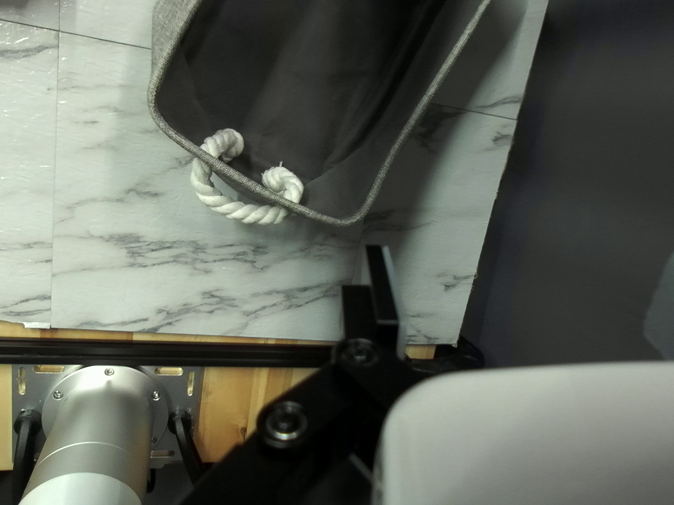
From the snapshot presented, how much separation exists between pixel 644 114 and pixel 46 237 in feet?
1.800

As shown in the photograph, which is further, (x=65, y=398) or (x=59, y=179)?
(x=65, y=398)

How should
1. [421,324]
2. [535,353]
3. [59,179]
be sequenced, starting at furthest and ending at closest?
[421,324] → [535,353] → [59,179]

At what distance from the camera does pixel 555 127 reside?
531 mm

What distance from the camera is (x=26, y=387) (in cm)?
48.9

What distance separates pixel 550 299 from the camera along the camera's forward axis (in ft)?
1.775

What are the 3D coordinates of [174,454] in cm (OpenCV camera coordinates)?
(-18.7, 23.2, 55.8)

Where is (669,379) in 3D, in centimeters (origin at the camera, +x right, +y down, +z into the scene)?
(5.2, 2.0, 8.0)

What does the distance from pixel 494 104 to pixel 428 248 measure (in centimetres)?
17.1

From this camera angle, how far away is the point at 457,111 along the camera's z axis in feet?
1.753

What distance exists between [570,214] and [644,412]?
0.486m

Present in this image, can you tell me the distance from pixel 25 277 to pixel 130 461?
206 millimetres

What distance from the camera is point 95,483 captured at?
0.357m

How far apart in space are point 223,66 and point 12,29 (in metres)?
0.174

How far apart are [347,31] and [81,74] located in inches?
9.67

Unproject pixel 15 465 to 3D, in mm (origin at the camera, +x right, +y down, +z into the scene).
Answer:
(-322, 213, 479)

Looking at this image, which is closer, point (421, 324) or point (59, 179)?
point (59, 179)

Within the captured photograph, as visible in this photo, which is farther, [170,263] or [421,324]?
[421,324]

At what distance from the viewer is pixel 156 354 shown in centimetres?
50.6

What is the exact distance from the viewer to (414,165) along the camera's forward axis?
0.538 meters

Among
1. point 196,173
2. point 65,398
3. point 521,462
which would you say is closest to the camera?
point 521,462

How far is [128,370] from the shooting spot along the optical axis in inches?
19.83

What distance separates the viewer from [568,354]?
0.519 m
